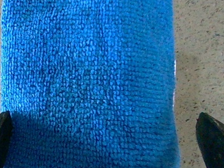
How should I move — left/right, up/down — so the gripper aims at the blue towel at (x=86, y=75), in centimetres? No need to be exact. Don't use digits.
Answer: left: one centimetre, then up: two centimetres
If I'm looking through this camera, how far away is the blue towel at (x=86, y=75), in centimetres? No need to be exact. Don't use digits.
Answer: nine centimetres
